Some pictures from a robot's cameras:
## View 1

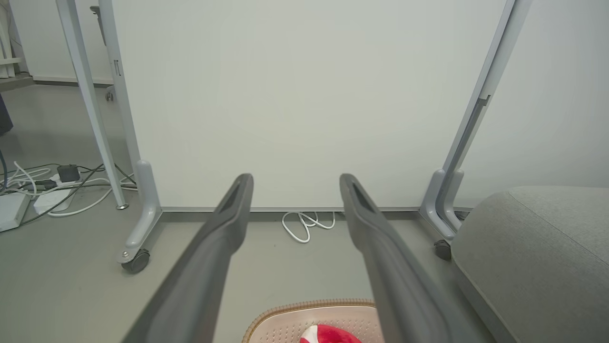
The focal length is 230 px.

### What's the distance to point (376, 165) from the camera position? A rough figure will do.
770 mm

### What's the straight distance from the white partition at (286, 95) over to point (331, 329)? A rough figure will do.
549 mm

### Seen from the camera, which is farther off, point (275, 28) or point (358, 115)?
Point (358, 115)

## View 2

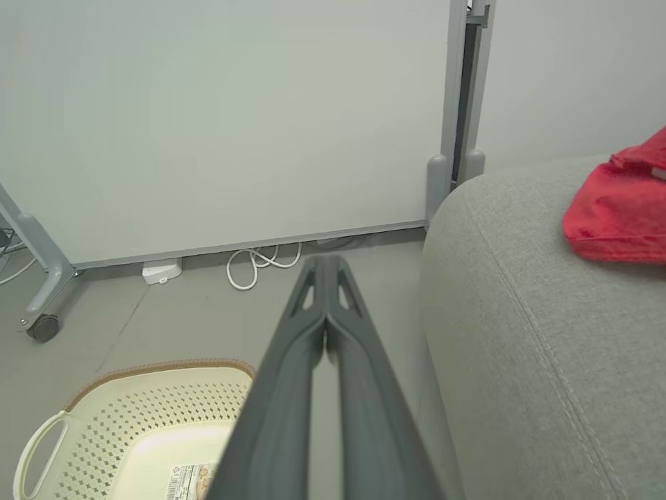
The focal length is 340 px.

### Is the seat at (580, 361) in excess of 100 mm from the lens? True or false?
True

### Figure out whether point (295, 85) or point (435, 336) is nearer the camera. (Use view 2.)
Point (435, 336)

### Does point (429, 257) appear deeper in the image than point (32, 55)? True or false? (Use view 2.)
False

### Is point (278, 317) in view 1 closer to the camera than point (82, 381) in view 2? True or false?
True

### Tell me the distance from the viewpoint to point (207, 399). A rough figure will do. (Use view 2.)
529 mm

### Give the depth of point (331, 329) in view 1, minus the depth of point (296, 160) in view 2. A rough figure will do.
-264 mm

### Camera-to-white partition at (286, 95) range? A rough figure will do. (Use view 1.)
627 mm

